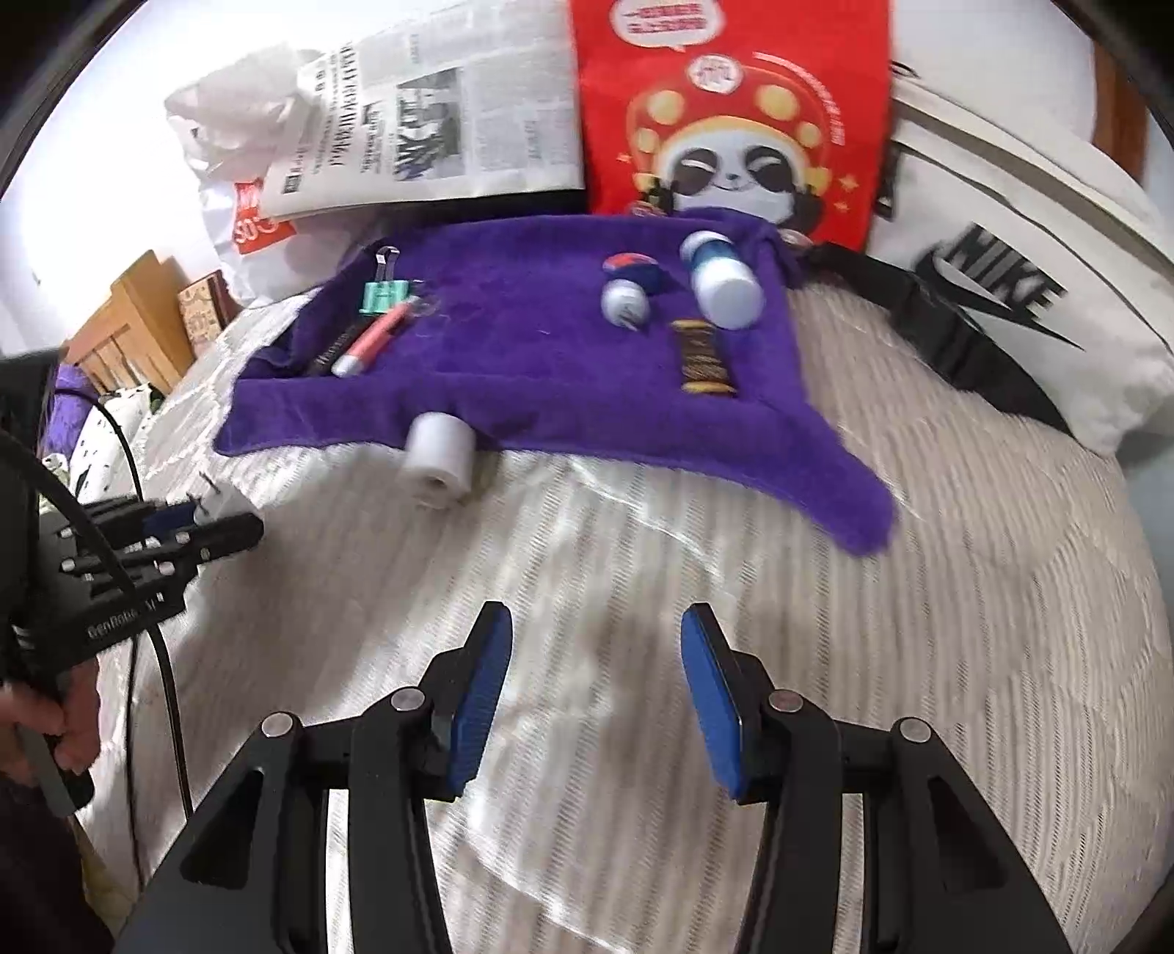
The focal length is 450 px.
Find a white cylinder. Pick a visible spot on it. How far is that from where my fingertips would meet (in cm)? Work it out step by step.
Where the fingertips would meet: at (600, 622), depth ~ 12.9 cm
White cylinder: at (438, 452), depth ~ 17.8 cm
Ahead = object depth - fingertip depth = 17.8 - 12.9 = 4.9 cm
Right of the fingertips ~ -6.6 cm
Down from the fingertips ~ -5.5 cm
Distance = sqrt(ahead**2 + right**2 + down**2) = sqrt(4.9**2 + (-6.6)**2 + (-5.5)**2) = 9.9 cm
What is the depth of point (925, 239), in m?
0.22
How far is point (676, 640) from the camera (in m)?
0.15
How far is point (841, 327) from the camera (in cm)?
25.3
